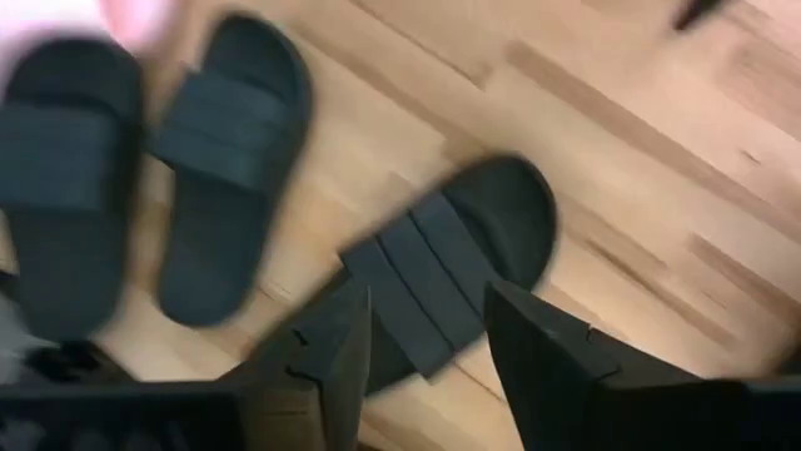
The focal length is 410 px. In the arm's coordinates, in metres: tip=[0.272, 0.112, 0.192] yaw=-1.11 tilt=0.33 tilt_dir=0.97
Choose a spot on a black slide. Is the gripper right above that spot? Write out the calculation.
Black slide: at (446, 271)
Going straight down, the gripper lands at: (456, 236)
Error right in the picture ≈ -0.006 m
Error up in the picture ≈ -0.023 m
Picture right, in the arm's axes = (cos(yaw), sin(yaw)) = (cos(-1.11), sin(-1.11)) = (0.445, -0.896)
Picture up, in the arm's axes = (-sin(yaw), cos(yaw)) = (0.896, 0.445)
Move = error right × picture right + error up × picture up = -0.006 × (0.445, -0.896) + (-0.023) × (0.896, 0.445) = (-0.023, -0.005) m
Goal = tip + move = (0.272, 0.112) + (-0.023, -0.005) = (0.249, 0.107) m
Length of the move = √((-0.023)² + (-0.005)²) = 0.024 m
Lined up (within 0.02 m)? 0.024 ≥ 0.02, so no
